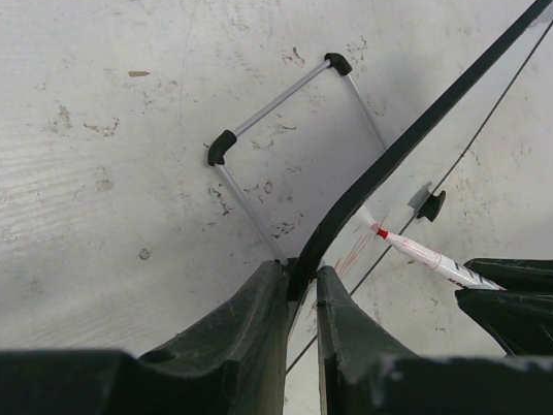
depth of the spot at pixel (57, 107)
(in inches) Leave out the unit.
10.1
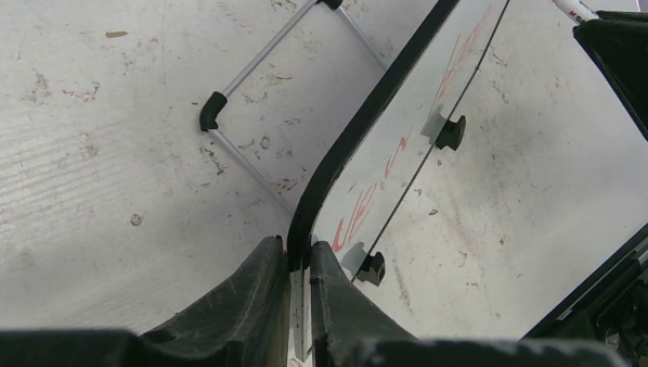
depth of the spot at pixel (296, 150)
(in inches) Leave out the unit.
13.3
